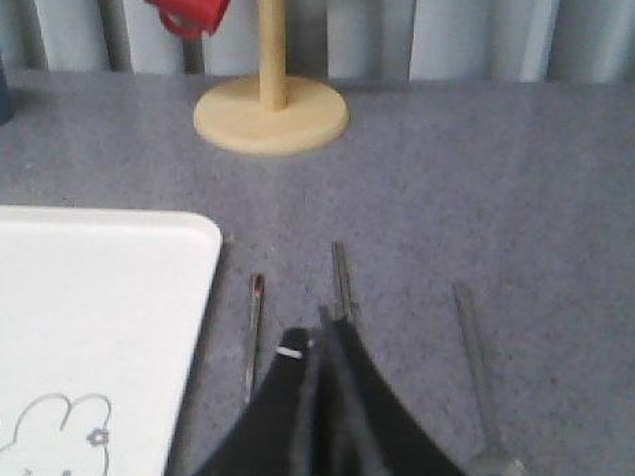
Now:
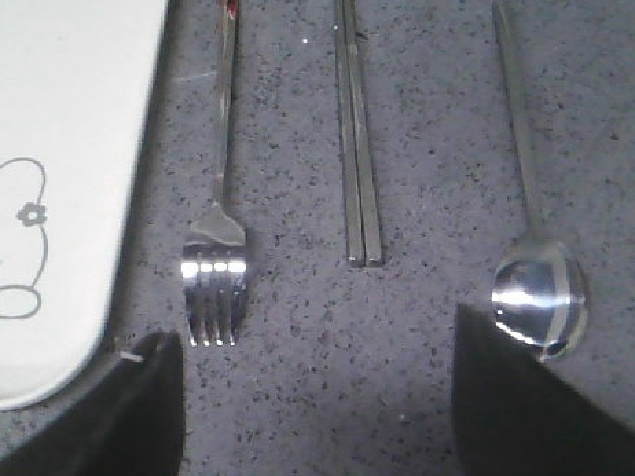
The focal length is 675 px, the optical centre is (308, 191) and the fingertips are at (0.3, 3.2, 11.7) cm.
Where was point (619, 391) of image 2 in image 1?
out of view
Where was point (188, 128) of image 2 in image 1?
[222, 373]
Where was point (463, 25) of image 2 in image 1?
[432, 298]
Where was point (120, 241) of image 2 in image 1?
[167, 453]
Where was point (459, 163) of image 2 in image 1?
[433, 398]
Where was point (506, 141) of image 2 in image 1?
[469, 382]
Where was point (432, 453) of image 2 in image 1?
out of view
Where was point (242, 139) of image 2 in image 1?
[262, 379]
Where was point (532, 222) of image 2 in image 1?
[493, 444]
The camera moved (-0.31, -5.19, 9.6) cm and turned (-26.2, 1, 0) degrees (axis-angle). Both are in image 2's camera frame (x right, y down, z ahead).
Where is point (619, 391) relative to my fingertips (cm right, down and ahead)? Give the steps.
Match in image 1: out of view, so can't triangulate
Estimated depth: about 24.8 cm
Right of the camera: about 11.3 cm
Down from the camera: about 7.2 cm
Offset = (right, down, depth) - fingertips = (11.3, 7.2, 24.8) - (0.3, 3.2, 11.7) = (11.0, 4.0, 13.1) cm
If I closed now, would that point be between the fingertips? no
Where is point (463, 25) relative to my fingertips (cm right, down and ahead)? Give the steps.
Match in image 1: (432, 298)
Lens distortion: small
With the camera's turn undone = (432, 298) rotated by (26.2, -1, 0) degrees = (424, -18)
Disparity in y = -18 - 25 = -43 px
Pixels from centre = -18 - 191 = -209 px
Depth = (focal length * move down - pixels from centre * move ahead) / disparity = (675 * (-5.19) - (-209) * 9.6) / (-43) = (-3503.25 - (-2006.4)) / (-43) = -1496.85 / (-43) = 34.8 cm
Right of the camera = (x - centre x) * depth / focal length = (463 - 308) * 34.8 / 675 = 8.0 cm
Down from the camera = (y - centre y) * depth / focal length = (25 - 191) * 34.8 / 675 = -8.6 cm
Offset = (right, down, depth) - fingertips = (8.0, -8.6, 34.8) - (0.3, 3.2, 11.7) = (7.7, -11.8, 23.1) cm
If I closed now, would that point be between the fingertips? no
